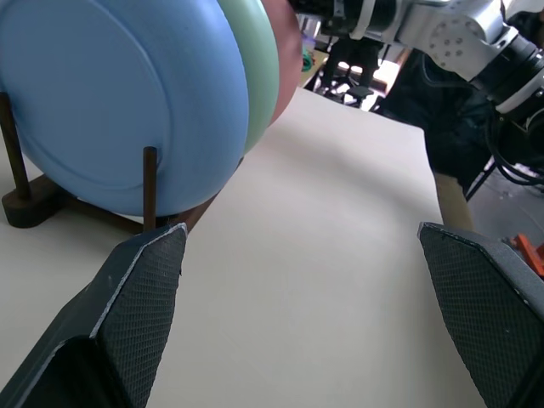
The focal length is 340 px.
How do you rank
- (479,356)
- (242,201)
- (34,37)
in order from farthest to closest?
(242,201) > (34,37) > (479,356)

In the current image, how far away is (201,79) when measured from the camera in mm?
171

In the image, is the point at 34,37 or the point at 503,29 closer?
the point at 34,37

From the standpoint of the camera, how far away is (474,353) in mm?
74

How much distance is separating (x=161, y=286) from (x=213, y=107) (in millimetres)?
124

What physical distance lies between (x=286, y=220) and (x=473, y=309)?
0.251m

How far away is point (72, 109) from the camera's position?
0.195 meters

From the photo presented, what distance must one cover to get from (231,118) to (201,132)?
18 mm

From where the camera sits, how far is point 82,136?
0.205 m

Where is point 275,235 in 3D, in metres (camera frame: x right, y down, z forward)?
(0.004, 0.026, 0.301)

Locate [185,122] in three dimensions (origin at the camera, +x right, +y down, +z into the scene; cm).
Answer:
(-4.7, -4.6, 18.4)

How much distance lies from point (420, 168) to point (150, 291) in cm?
51.4

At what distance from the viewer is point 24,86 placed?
19.5cm

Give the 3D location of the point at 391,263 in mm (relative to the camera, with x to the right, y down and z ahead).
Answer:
(110, 53, 310)

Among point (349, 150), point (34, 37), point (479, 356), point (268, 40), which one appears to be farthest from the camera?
point (349, 150)

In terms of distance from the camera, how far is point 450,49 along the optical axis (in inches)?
13.85

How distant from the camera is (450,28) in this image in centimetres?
34.1

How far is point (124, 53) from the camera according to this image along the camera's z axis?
167 mm

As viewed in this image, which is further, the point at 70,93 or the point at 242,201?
the point at 242,201

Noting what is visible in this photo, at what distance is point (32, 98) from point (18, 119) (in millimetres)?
25

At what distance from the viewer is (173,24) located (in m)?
0.157

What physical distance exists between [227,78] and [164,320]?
5.28 inches

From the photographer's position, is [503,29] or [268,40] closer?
[268,40]
